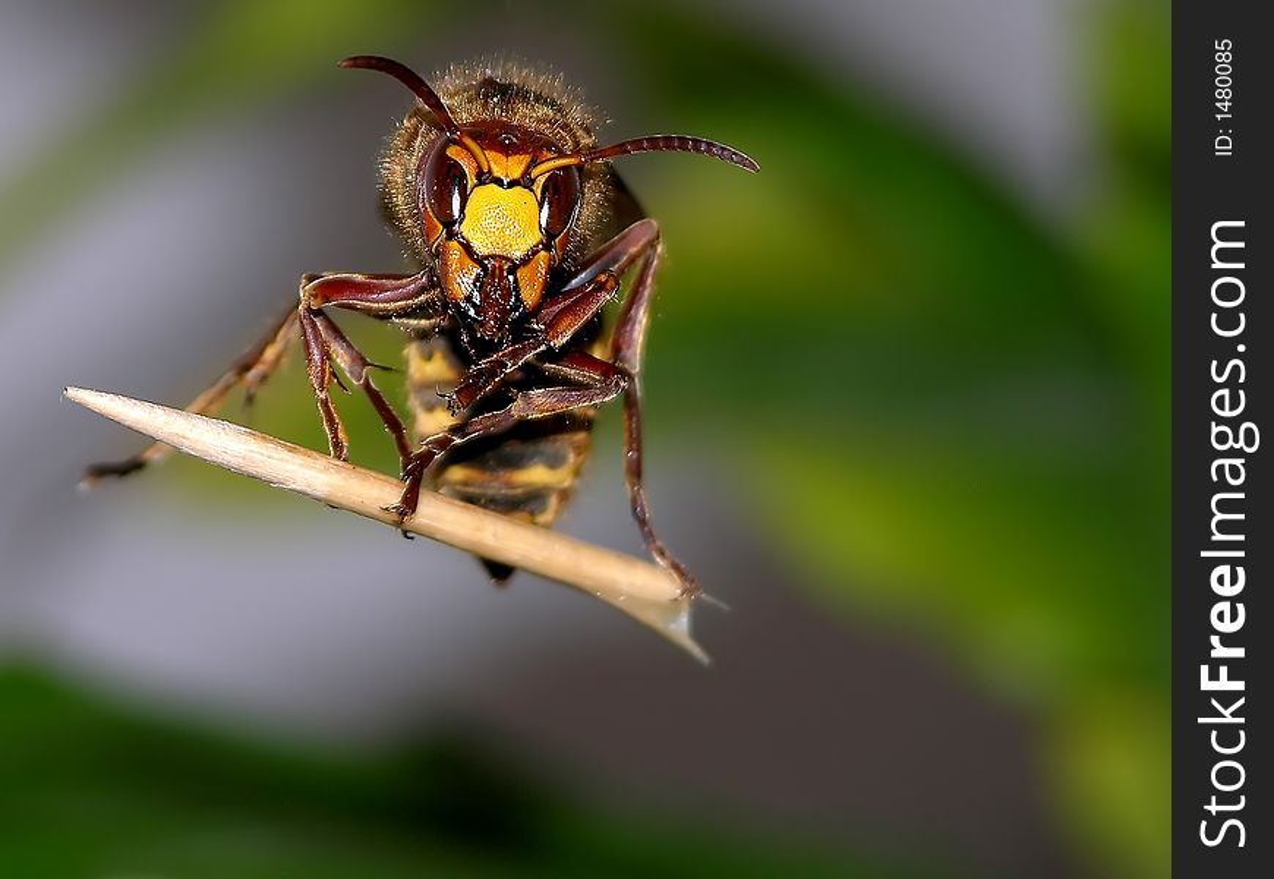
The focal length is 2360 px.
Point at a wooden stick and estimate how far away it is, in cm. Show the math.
Pixel: (428, 520)
Opposite edges: (68, 388), (687, 608)
Apparent size = √((687 - 68)² + (608 - 388)²) = 657 px
Actual size ≈ 2.1 cm
Depth = focal length · actual size / apparent size = 2360 · 2.1 / 657 = 7.5 cm
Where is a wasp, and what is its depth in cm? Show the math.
Pixel: (492, 296)
Opposite edges: (410, 513), (545, 73)
Apparent size = √((545 - 410)² + (513 - 73)²) = 460 px
Actual size ≈ 1.6 cm
Depth = focal length · actual size / apparent size = 2360 · 1.6 / 460 = 8.2 cm
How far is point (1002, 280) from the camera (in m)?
0.114
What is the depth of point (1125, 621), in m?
0.110
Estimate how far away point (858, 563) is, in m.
0.115
